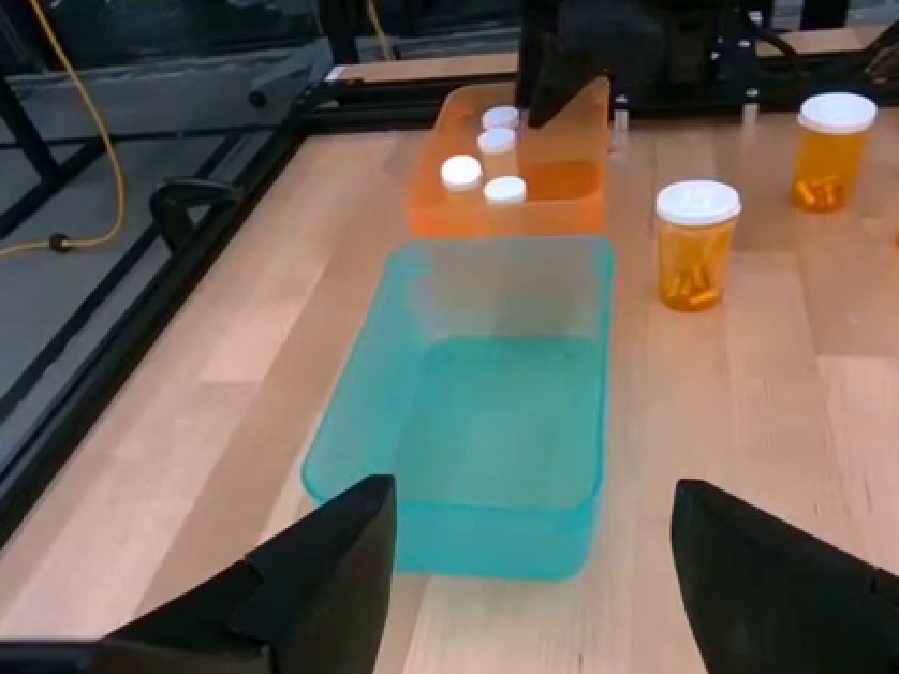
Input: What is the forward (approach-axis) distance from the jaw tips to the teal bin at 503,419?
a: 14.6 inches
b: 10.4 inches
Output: b
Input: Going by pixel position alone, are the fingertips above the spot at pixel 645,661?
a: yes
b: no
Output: a
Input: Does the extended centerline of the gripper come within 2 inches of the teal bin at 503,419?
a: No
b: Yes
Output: a
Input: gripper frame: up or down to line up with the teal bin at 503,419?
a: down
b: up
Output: a
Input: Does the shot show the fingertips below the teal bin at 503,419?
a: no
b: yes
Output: b
